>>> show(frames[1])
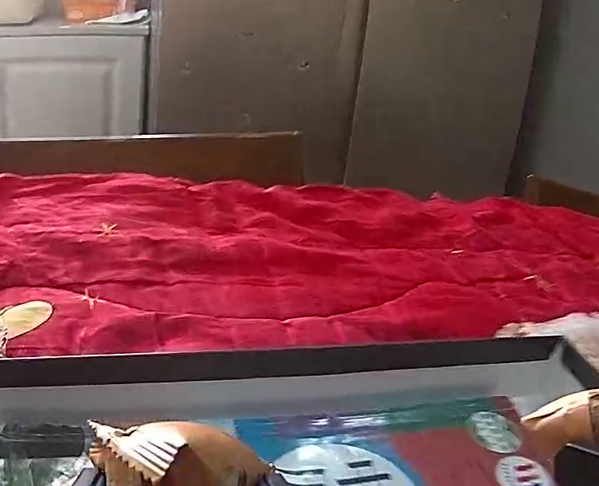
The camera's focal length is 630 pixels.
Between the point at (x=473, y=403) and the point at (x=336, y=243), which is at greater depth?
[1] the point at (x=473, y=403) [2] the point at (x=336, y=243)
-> [2] the point at (x=336, y=243)
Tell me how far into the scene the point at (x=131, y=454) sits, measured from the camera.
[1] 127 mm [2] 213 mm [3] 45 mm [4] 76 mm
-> [1] 127 mm
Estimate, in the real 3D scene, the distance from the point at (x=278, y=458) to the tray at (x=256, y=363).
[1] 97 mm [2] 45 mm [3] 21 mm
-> [2] 45 mm
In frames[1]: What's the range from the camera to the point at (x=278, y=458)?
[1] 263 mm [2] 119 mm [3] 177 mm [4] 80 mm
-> [1] 263 mm
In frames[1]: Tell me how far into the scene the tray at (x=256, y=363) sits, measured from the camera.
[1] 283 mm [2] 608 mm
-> [1] 283 mm
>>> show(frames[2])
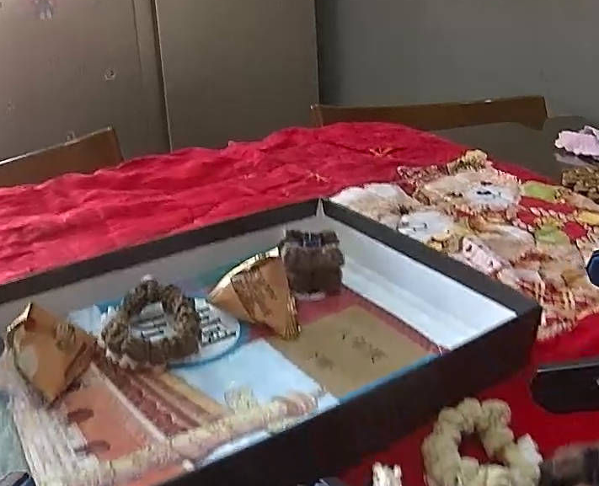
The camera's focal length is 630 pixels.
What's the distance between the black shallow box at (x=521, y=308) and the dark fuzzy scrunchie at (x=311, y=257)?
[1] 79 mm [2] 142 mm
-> [2] 142 mm
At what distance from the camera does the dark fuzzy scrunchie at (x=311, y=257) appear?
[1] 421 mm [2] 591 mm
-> [1] 421 mm
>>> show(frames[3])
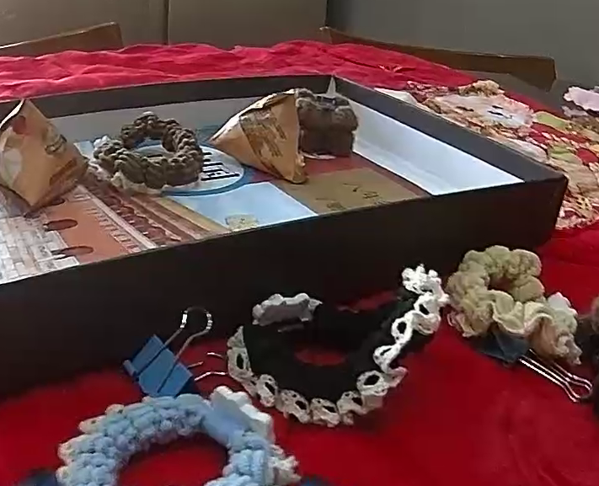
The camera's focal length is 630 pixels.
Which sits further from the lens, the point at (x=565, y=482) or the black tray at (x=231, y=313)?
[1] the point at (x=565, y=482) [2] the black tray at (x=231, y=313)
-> [2] the black tray at (x=231, y=313)
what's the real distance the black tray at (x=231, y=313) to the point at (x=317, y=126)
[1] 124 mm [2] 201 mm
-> [2] 201 mm
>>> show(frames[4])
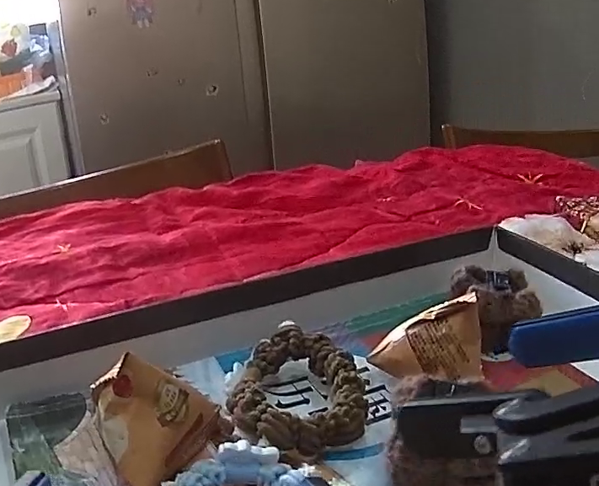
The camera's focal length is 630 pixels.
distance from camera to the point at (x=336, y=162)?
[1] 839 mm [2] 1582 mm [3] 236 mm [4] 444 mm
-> [2] 1582 mm
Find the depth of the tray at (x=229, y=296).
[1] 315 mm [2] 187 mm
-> [1] 315 mm
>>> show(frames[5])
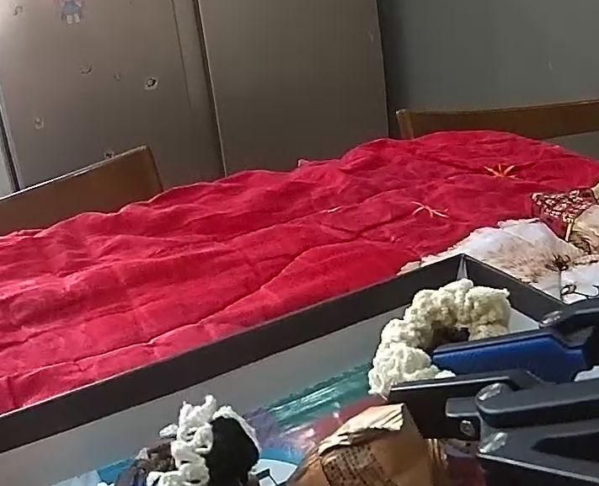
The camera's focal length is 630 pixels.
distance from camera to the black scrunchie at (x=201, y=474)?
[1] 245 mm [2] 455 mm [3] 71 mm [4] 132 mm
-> [4] 132 mm
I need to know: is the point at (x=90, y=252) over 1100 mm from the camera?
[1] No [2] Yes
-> [1] No
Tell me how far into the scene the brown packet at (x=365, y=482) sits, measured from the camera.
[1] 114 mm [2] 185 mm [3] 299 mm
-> [2] 185 mm
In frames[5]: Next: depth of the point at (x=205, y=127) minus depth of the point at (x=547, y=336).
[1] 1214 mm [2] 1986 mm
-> [1] 1214 mm
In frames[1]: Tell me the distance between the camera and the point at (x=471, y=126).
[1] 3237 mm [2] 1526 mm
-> [2] 1526 mm
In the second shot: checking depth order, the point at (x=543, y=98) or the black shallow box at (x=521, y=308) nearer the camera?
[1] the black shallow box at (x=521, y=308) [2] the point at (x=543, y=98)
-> [1] the black shallow box at (x=521, y=308)
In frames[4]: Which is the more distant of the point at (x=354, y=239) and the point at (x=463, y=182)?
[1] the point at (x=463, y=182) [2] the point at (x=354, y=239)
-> [1] the point at (x=463, y=182)
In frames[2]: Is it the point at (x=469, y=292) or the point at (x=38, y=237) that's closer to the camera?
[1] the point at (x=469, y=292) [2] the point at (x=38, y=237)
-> [1] the point at (x=469, y=292)
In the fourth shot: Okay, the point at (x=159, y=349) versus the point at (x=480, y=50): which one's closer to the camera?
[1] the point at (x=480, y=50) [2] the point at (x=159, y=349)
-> [2] the point at (x=159, y=349)
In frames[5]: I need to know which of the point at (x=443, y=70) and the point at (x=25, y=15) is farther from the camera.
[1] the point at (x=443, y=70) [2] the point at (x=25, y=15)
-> [1] the point at (x=443, y=70)
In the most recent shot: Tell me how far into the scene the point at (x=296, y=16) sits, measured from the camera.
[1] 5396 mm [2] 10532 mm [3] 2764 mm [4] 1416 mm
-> [4] 1416 mm
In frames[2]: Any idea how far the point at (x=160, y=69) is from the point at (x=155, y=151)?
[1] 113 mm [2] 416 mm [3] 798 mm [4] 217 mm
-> [4] 217 mm
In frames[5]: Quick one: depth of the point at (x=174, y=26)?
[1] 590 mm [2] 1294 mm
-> [2] 1294 mm
